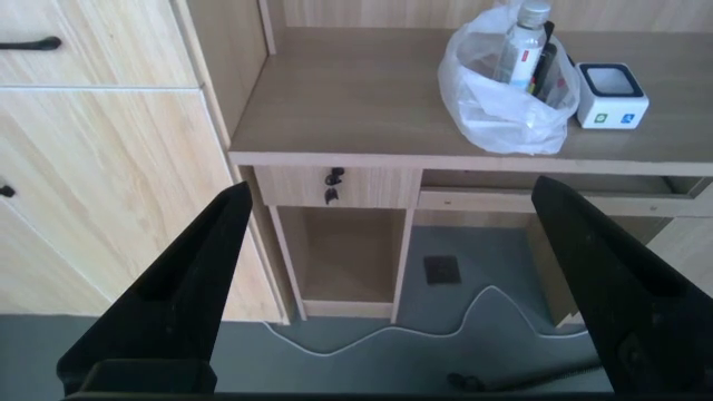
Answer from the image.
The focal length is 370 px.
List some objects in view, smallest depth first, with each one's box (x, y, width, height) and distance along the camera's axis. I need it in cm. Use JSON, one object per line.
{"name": "light wooden cabinet", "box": [0, 0, 198, 87], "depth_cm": 46.5}
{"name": "clear plastic bottle", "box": [494, 0, 56, 90], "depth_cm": 53.4}
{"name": "white plastic bag", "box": [438, 6, 141, 148], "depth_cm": 54.8}
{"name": "white square device", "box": [576, 63, 73, 66], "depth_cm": 60.7}
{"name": "light wooden cabinet", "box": [0, 202, 110, 113], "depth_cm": 87.7}

